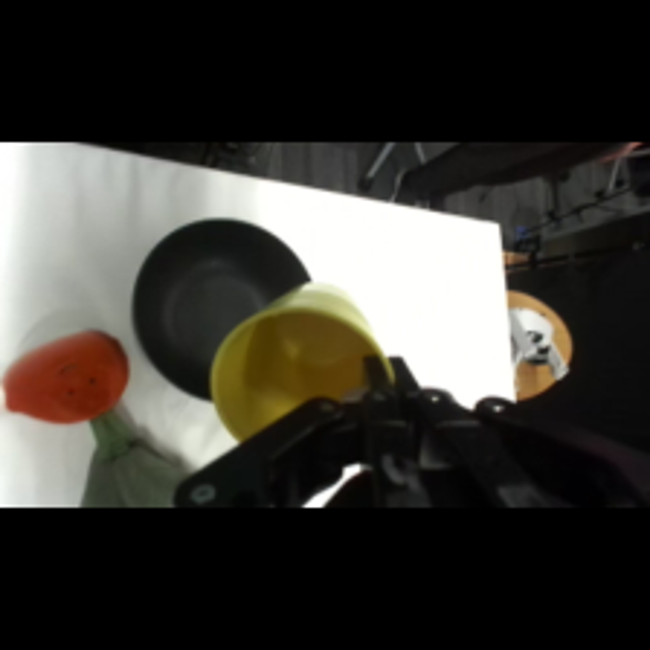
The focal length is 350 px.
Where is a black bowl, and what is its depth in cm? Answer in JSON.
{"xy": [204, 297], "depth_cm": 37.0}
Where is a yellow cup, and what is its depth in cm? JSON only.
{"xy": [297, 364], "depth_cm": 21.2}
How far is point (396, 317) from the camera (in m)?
0.50
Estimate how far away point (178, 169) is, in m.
0.38
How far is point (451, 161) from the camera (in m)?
1.51
